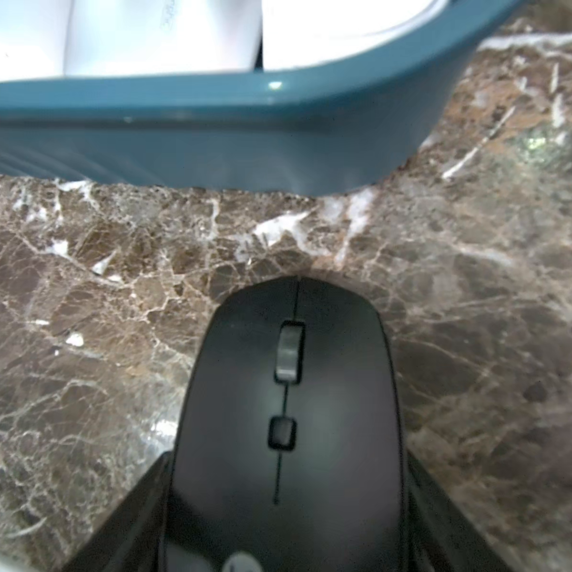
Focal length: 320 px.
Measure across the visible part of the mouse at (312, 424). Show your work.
Actual size ~ 5.1 cm
Edges: (179, 424), (401, 424)
Size in the image = 401 - 179 = 222 px
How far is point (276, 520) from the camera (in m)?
0.065
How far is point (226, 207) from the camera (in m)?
0.124
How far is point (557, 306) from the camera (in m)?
0.096
